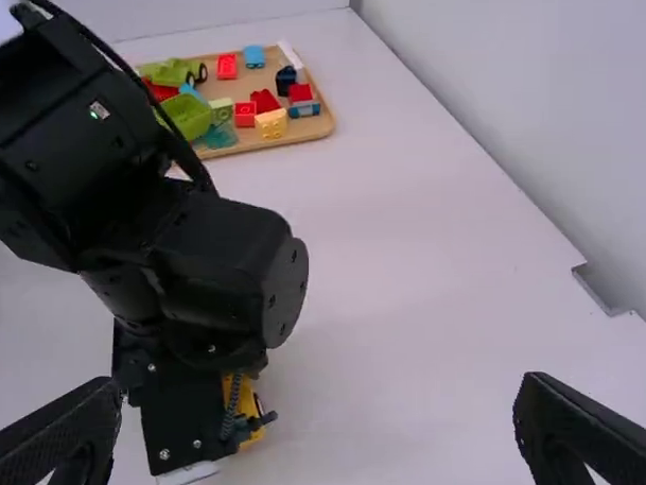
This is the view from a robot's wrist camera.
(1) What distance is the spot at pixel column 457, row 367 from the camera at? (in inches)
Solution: 15.5
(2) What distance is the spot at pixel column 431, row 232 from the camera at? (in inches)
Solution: 19.6
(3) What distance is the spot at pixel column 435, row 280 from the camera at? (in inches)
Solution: 17.9
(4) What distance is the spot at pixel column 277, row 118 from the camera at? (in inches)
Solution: 22.7
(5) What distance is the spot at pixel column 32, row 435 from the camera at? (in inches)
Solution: 2.6
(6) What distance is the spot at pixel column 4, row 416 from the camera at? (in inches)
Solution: 13.9
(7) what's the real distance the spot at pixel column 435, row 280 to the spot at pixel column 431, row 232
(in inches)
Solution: 2.7
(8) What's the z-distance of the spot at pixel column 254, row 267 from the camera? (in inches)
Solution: 6.8
